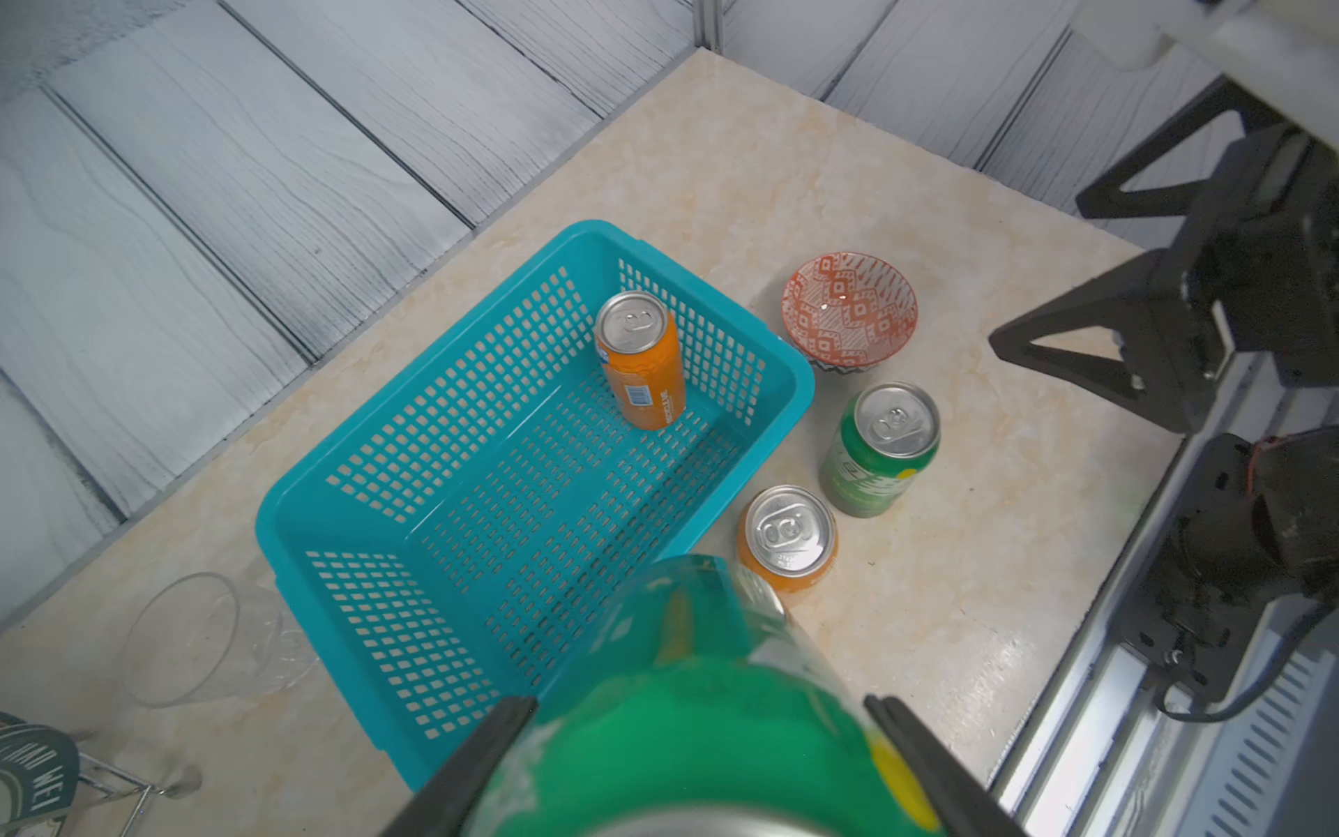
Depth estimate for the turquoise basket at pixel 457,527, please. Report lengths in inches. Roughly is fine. It's 16 in away.
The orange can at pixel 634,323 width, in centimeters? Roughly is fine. Approximately 6 cm.
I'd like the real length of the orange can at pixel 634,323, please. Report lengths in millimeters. I'd guess 116 mm.
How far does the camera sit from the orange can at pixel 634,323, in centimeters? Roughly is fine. Maybe 35 cm.
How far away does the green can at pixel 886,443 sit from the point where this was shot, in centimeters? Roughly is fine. About 30 cm from the camera.
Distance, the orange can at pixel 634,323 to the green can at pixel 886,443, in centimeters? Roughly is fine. About 19 cm.
